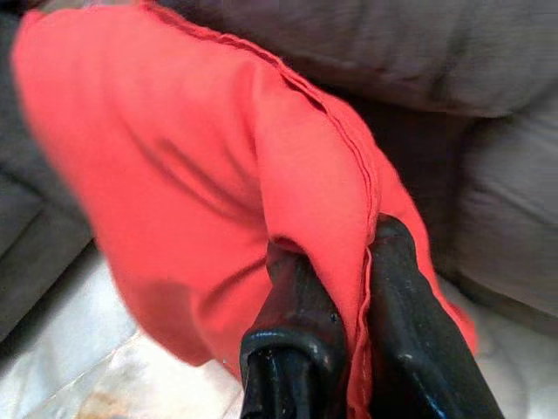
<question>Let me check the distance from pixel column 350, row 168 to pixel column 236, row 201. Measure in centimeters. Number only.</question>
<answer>5.7</answer>
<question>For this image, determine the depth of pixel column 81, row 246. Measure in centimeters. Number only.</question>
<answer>85.9</answer>
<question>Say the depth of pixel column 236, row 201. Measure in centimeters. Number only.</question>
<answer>12.4</answer>
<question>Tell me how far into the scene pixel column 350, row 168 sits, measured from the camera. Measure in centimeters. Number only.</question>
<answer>7.6</answer>
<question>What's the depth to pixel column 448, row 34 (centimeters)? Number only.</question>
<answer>12.5</answer>
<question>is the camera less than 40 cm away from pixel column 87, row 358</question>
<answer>No</answer>
